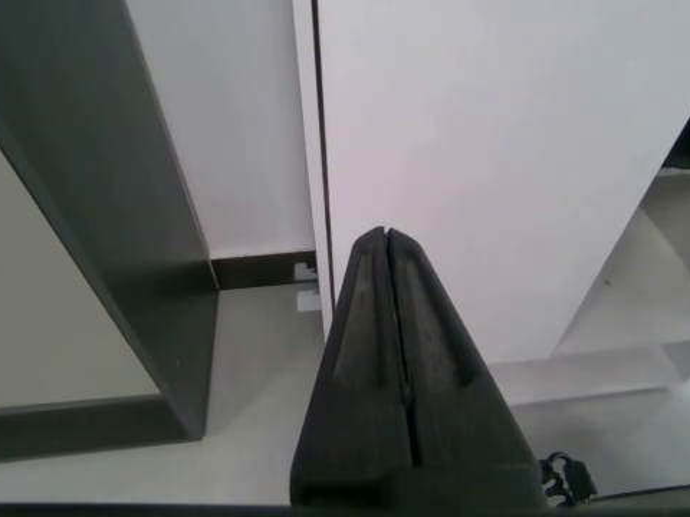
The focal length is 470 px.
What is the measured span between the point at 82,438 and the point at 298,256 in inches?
13.93

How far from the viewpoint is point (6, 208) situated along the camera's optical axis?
29.3 cm

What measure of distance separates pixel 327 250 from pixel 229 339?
36.3 centimetres

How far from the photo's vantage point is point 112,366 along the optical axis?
431 mm

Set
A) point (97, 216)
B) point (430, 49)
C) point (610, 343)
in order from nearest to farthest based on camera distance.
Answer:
point (430, 49) < point (97, 216) < point (610, 343)

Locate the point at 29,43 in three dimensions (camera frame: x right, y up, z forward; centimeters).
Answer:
(-19.1, 13.0, 28.4)

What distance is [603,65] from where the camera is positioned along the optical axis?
0.821 ft

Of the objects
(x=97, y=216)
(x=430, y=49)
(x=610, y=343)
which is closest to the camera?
(x=430, y=49)

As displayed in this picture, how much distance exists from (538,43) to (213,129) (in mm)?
391

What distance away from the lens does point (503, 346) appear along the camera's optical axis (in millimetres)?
458

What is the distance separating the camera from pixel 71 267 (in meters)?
0.335

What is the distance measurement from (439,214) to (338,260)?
8.6 cm

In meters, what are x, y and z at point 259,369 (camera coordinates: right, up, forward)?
(-0.114, -0.149, 0.627)

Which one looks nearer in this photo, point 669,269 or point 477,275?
point 477,275

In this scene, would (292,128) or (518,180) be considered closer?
(518,180)

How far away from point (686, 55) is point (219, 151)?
45.5 centimetres

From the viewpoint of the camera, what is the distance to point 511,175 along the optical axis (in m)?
0.302

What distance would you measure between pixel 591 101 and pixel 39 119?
32.9 cm

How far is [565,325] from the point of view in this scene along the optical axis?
431 millimetres

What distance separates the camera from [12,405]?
45.9 cm

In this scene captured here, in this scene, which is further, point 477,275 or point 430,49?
point 477,275

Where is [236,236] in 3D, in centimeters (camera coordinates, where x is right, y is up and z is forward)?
(-15.1, 3.1, 65.8)

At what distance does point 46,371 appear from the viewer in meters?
0.423
